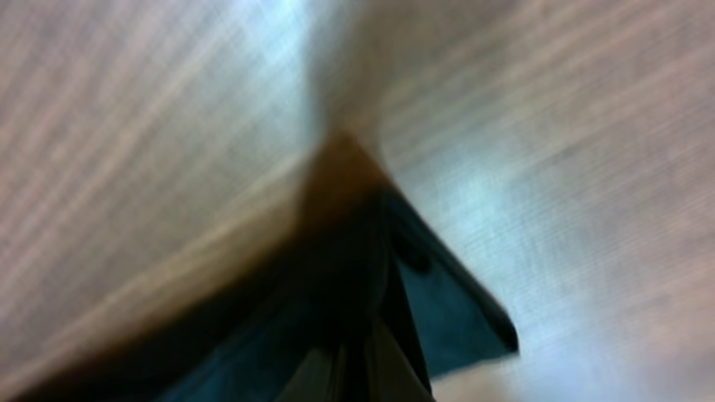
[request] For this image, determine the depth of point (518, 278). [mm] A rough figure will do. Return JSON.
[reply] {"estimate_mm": 203}
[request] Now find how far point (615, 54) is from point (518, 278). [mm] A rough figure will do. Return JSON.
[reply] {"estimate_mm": 119}
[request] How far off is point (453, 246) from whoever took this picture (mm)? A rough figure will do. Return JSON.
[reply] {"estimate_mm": 192}
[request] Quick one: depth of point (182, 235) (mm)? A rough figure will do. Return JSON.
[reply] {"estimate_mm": 192}
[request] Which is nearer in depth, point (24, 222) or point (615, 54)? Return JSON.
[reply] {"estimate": "point (615, 54)"}
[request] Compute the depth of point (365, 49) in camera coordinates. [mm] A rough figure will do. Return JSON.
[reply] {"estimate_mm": 143}
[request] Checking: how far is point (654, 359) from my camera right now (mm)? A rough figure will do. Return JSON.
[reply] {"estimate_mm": 236}
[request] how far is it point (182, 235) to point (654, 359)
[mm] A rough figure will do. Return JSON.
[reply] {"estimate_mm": 304}
